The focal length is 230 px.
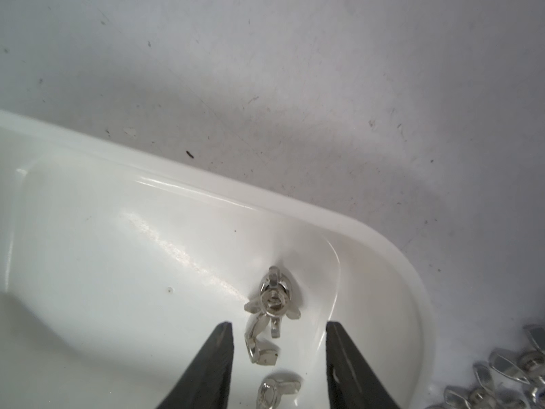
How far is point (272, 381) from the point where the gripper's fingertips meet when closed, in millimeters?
87

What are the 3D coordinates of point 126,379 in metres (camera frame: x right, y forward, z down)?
(-0.099, 0.160, 0.112)

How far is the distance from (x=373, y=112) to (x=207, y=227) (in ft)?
0.391

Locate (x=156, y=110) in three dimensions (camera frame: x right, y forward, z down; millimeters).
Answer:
(-68, 138, -52)

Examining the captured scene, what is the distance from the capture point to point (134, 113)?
13.9 cm

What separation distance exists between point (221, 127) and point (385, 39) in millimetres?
106

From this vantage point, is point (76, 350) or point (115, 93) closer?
point (115, 93)

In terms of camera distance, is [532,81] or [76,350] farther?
[76,350]

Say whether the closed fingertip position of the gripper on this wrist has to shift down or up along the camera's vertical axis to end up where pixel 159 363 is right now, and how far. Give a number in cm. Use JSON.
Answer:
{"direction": "down", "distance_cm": 5.0}

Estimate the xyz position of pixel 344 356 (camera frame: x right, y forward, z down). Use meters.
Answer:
(0.024, 0.074, 0.047)

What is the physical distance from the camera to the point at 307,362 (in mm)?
155

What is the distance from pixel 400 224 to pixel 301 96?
0.095 m

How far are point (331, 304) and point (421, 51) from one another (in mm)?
152

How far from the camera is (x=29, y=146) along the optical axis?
0.468 feet

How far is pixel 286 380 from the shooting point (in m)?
0.157

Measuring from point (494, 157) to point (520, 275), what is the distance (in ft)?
0.244

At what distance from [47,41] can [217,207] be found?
0.130 metres

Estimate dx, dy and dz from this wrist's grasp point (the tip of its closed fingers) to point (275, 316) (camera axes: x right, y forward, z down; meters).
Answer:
(-0.002, 0.052, 0.016)

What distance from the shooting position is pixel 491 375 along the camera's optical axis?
149mm

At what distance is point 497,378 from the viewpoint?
0.488ft

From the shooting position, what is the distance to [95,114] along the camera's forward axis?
139mm

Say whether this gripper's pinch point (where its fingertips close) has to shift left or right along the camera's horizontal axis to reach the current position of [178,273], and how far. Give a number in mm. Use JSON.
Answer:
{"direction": "left", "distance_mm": 64}

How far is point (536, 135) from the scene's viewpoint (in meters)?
0.131

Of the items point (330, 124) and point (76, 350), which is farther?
point (76, 350)

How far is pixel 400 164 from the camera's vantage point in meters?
0.136
